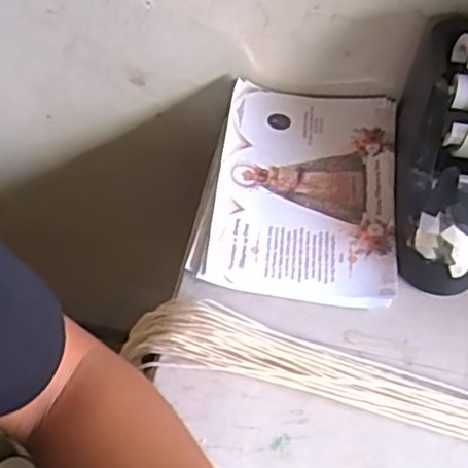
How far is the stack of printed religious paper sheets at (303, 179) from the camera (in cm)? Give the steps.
Edges: (294, 94), (294, 300)
True size ≈ 16.3 cm
Size in the image = 300 - 94 = 206 px
Focal length ≈ 680 px
Depth = focal length · true size / size in the image = 680 · 16.3 / 206 = 53.8 cm
